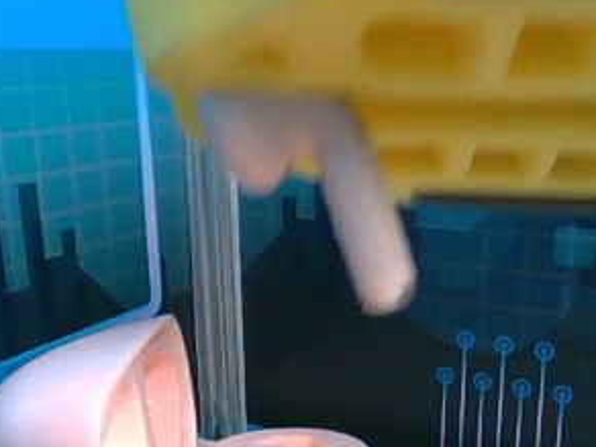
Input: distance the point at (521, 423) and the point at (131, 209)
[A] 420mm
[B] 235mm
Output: A
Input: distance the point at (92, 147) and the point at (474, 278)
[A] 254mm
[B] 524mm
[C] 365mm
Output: C
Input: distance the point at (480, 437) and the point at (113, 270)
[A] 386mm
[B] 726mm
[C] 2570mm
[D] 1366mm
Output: A
